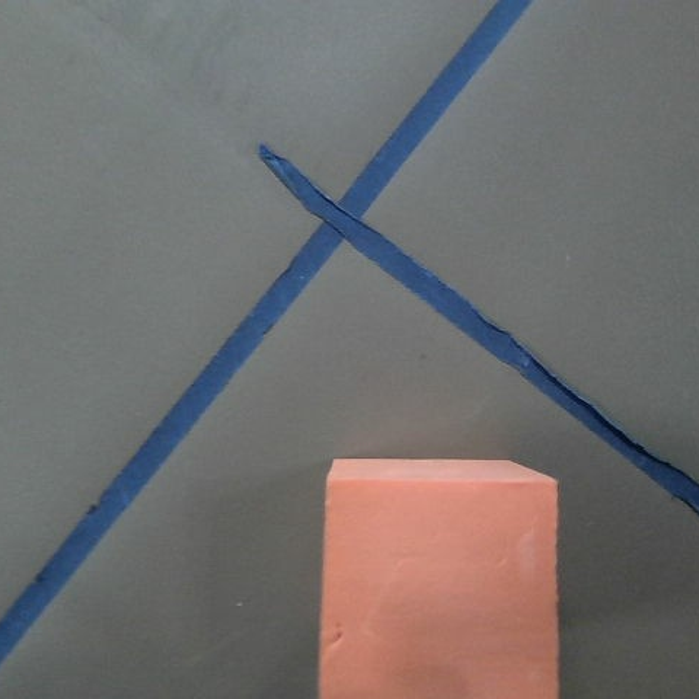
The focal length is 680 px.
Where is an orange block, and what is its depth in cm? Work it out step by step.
Position in the image: (439, 603)
Endpoints: (324, 579), (555, 579)
Span in pixels = 555 - 324 = 231 px
Actual span: about 5.7 cm
Depth = focal length * actual span / span in pixels = 680 * 5.7 / 231 = 16.8 cm
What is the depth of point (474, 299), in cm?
23.9
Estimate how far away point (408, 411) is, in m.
0.237
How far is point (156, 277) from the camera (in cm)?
24.1
